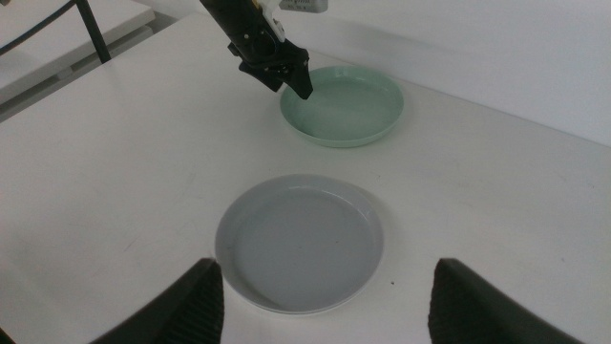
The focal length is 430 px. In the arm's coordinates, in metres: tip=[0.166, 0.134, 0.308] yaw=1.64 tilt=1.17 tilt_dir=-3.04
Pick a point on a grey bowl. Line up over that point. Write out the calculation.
Grey bowl: pixel (301, 243)
Going straight down, the gripper lands: below the image
Error right in the image: about -0.032 m
Error up in the image: about 0.235 m
Image right, in the arm's axes = (cos(yaw), sin(yaw)) = (cos(1.64), sin(1.64)) = (-0.069, 0.998)
Image up, in the arm's axes = (-sin(yaw), cos(yaw)) = (-0.998, -0.069)
Move = error right * image right + error up * image up = -0.032 * (-0.069, 0.998) + 0.235 * (-0.998, -0.069) = (-0.232, -0.048) m
New position = tip + move = (0.166, 0.134) + (-0.232, -0.048) = (-0.066, 0.086) m
Length of the move = sqrt((-0.232)^2 + (-0.048)^2) = 0.237 m
Lined up to begin with (within 0.02 m)? 0.237 >= 0.02, so no
